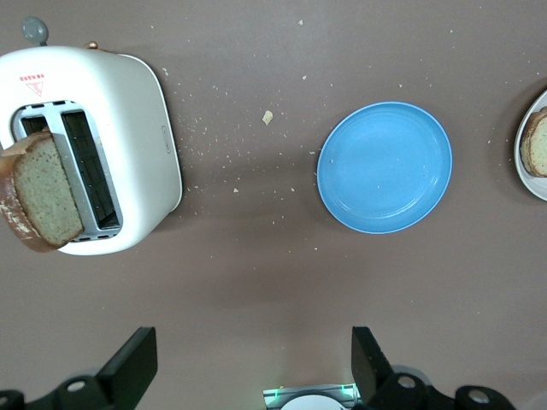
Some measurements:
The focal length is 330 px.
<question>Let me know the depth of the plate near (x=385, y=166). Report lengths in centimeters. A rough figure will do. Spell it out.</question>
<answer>fifty centimetres</answer>
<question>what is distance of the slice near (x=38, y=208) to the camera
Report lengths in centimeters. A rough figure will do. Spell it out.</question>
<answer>thirty centimetres</answer>
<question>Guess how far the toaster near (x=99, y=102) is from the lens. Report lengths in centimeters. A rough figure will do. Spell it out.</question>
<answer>thirty-two centimetres</answer>
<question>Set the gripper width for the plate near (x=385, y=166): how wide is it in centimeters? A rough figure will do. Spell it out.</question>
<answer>twenty centimetres</answer>
